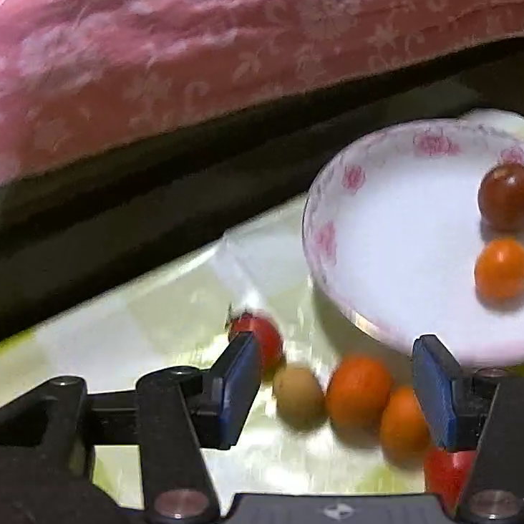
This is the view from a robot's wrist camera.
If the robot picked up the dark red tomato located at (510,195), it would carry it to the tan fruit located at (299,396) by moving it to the left in the frame.
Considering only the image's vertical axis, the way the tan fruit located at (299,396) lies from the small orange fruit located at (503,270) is down.
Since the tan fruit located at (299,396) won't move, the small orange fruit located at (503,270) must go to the left in the image to meet it.
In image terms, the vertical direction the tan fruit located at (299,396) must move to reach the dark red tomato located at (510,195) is up.
